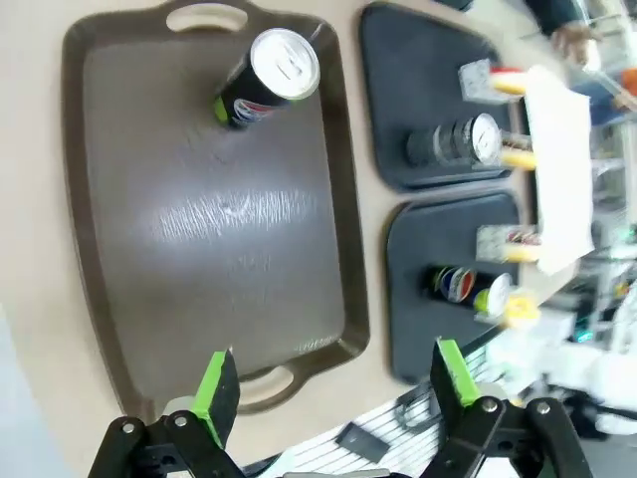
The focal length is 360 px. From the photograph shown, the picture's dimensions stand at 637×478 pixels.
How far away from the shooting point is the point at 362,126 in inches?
16.03

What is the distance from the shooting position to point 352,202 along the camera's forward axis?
15.45 inches

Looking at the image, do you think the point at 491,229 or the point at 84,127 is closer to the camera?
the point at 84,127

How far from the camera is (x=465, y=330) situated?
568 millimetres

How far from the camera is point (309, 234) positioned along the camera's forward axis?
1.264 feet

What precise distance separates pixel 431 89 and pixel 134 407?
535 mm

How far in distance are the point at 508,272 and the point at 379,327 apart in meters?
0.323

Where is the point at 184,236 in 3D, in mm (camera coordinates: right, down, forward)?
(-131, -19, 316)

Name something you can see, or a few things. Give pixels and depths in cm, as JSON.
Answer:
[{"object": "brown tray", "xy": [200, 220], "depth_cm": 32.2}]

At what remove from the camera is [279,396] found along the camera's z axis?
1.182ft

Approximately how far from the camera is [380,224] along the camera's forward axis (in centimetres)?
44.0

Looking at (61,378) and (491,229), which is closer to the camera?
(61,378)

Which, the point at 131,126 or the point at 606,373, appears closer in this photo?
the point at 131,126

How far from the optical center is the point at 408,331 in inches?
19.29

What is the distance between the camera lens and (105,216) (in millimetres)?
275

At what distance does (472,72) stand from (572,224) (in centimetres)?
43.2

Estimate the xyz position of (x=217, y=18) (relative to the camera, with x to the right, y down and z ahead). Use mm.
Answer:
(-109, -241, 297)

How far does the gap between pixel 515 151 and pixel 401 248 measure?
0.766 ft
